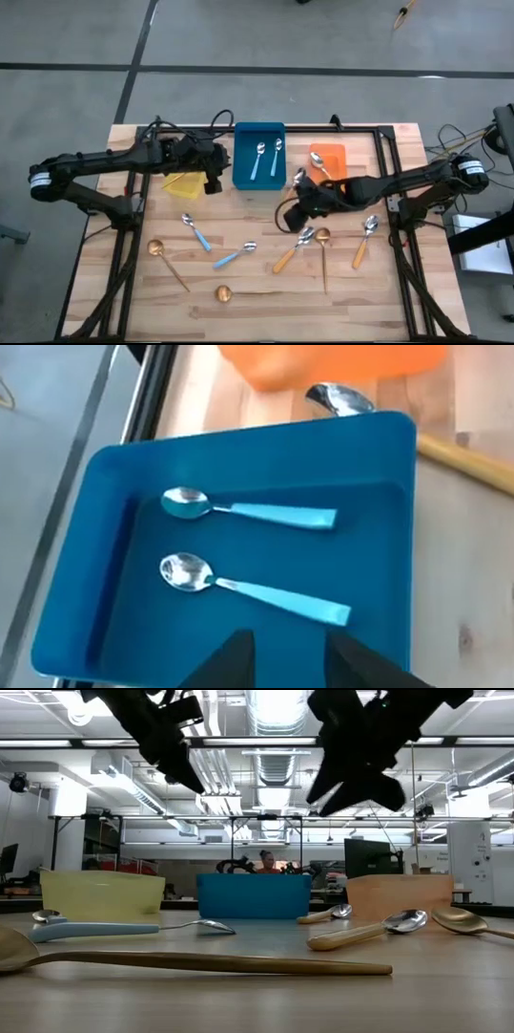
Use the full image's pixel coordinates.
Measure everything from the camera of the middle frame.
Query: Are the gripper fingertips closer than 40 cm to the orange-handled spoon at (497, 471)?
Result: yes
